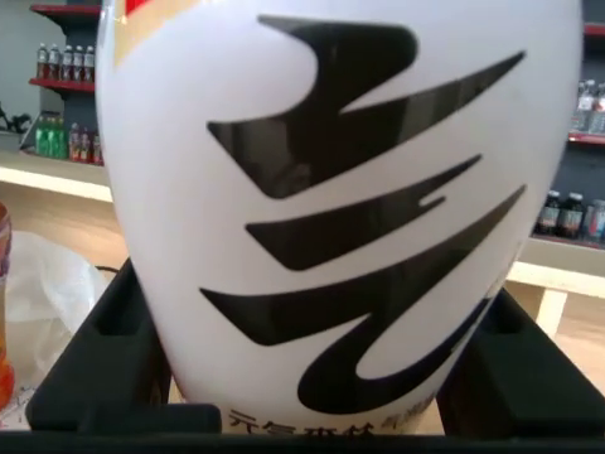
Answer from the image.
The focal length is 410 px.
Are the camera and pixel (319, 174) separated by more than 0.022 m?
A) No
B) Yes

B

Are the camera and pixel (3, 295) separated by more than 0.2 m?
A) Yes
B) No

A

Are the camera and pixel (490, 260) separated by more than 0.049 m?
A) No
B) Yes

B

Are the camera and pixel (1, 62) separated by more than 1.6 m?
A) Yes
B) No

A

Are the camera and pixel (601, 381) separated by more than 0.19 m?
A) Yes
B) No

A

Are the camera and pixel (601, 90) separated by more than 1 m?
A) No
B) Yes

B

